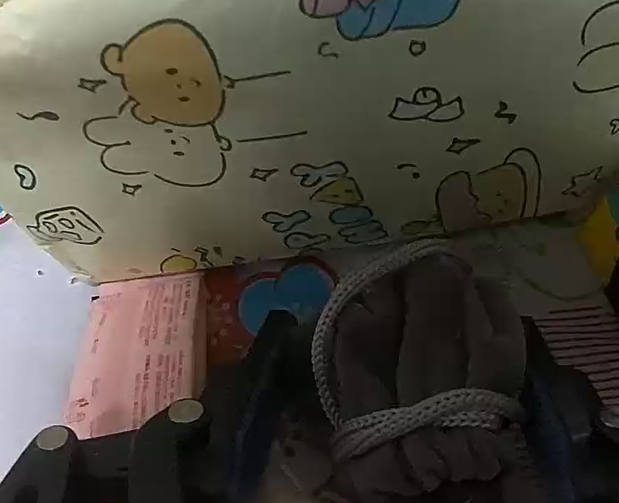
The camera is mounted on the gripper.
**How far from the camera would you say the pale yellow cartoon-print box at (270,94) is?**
0.082 metres

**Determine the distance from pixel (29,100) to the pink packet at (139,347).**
0.072 metres

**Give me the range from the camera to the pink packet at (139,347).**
0.123 metres

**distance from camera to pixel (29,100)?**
0.075 metres

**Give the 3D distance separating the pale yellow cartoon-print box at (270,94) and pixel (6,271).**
0.141 metres

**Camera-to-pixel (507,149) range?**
0.104 metres

